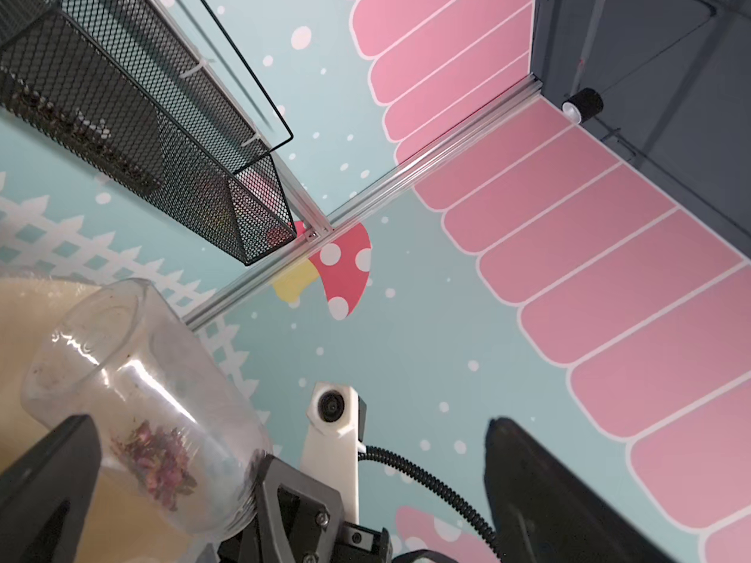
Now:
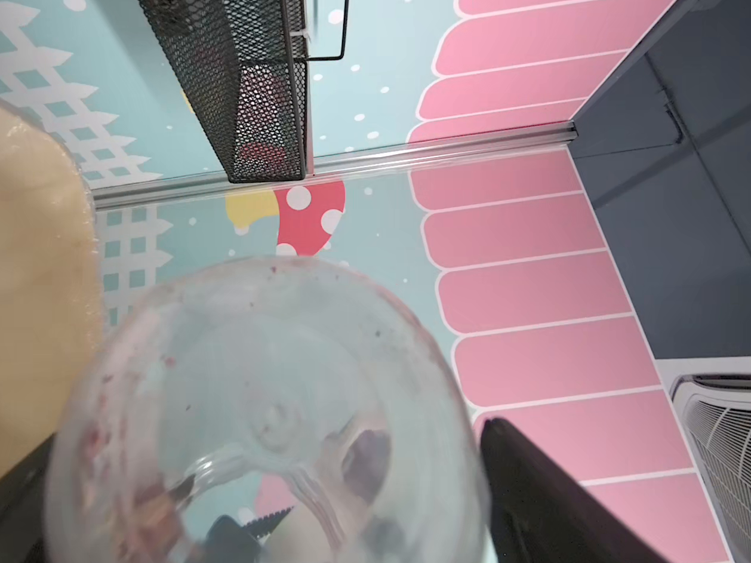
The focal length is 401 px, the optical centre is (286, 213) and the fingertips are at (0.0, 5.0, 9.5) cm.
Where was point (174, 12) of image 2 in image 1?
[144, 180]
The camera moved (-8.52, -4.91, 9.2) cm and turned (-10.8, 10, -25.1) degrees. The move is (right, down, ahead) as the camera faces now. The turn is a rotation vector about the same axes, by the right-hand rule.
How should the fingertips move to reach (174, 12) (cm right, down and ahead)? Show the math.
Same point in image 1: (144, 180)
Lens distortion: small
Without the rotation = (144, 180) rotated by (10.8, -10, 25.1) degrees = (101, 16)
Shift in x = 101 − 174 = -73 px
Pixels from centre = 101 − 286 = -185 px
Depth = (focal length × move right − pixels from centre × move ahead) ÷ shift = (401 × (-8.52) − (-185) × 9.2) ÷ (-73) = (-3416.52 − (-1702)) ÷ (-73) = -1714.52 ÷ (-73) = 23.5 cm
Right of the camera ≈ -6.6 cm
Down from the camera ≈ -11.0 cm
Offset = (right, down, depth) − fingertips = (-6.6, -11.0, 23.5) − (0.0, 5.0, 9.5) = (-6.6, -16.0, 14.0) cm
Between the fingers? no
